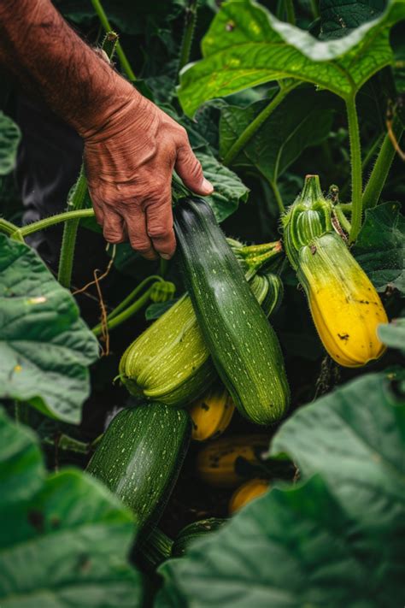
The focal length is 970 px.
In real life, the striped zucchini located at column 231, row 316 is about 22 cm long.
The estimated width of the striped zucchini located at column 231, row 316 is 6 cm.
From where the picture was taken, the striped zucchini located at column 231, row 316 is about 88 cm away.
The physical length of the yellow squash located at column 333, row 281 comes to roughly 17 cm.
